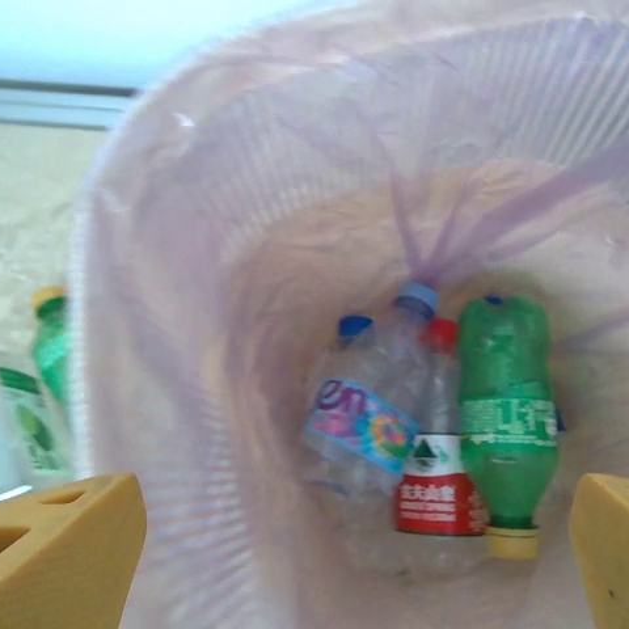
If every pixel's x were replaced by width minus x, which side would the green bottle at [503, 408] land on, left or right?
left

Would the green bottle at [503, 408] be on the left or right hand side of a person facing the camera head-on?
left

